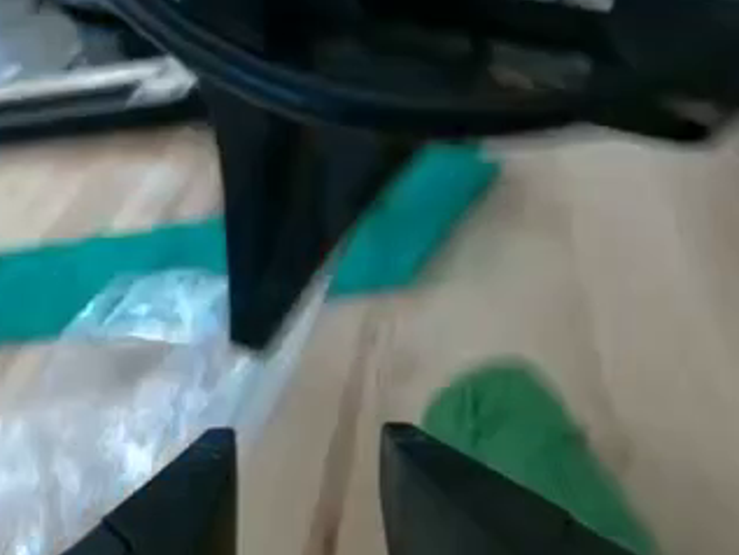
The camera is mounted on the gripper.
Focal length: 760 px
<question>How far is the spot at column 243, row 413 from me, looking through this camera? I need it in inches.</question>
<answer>Somewhere near 11.8 inches.</answer>
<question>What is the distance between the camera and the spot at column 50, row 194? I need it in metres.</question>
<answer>0.508 metres.</answer>
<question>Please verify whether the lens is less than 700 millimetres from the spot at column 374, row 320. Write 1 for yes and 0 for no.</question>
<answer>1</answer>
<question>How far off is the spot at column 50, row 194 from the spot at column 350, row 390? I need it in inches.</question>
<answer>I'd say 12.4 inches.</answer>
